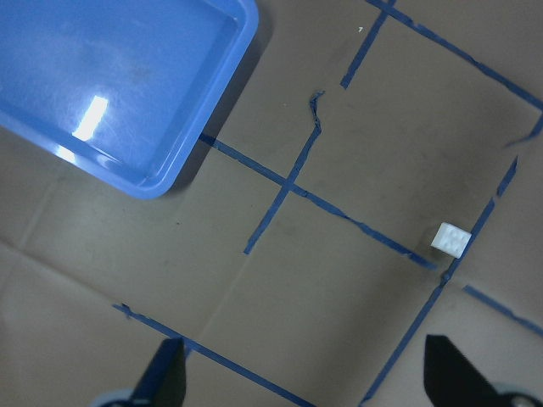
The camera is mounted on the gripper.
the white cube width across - 36 mm.
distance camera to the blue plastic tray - 470 mm.
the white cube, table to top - 23 mm.
